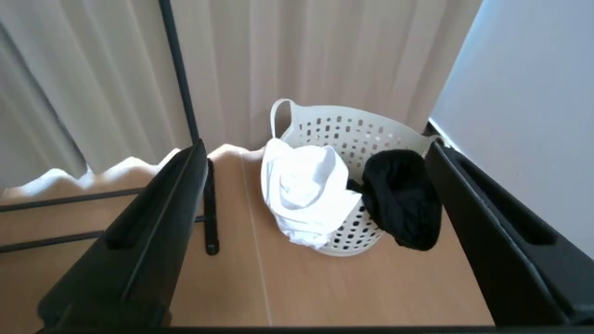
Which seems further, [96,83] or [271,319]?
[96,83]

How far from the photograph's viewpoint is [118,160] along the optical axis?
3.678 feet

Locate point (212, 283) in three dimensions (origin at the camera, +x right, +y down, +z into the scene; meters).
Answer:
(-0.244, 0.335, 0.861)

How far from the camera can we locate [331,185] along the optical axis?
0.687 metres

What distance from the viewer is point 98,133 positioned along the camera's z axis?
39.77 inches

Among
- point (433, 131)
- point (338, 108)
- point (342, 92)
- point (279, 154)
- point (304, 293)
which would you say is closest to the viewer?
point (279, 154)

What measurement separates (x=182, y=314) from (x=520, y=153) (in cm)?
111.6

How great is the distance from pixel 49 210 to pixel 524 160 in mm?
1559

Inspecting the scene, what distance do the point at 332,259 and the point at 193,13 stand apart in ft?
2.752

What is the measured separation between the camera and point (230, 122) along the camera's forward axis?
1166mm

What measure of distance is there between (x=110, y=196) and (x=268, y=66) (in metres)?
0.714

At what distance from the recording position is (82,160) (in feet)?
3.434

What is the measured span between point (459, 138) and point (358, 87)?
45.0 cm

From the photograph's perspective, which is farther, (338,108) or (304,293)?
(338,108)

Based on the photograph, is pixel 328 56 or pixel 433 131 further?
pixel 433 131

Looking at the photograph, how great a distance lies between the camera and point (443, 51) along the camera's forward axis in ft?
3.624

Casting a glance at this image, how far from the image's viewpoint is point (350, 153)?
3.483 feet

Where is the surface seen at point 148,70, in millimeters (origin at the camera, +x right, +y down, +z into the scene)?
(-475, -309, 952)

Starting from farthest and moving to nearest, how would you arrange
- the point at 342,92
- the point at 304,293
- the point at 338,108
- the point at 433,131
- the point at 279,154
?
the point at 433,131 > the point at 342,92 > the point at 338,108 > the point at 304,293 > the point at 279,154

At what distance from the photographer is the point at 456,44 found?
108.1cm

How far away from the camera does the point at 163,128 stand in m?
1.102

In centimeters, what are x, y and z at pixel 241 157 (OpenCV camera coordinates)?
(-22.7, -4.0, 124.1)

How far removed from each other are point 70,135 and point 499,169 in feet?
4.742
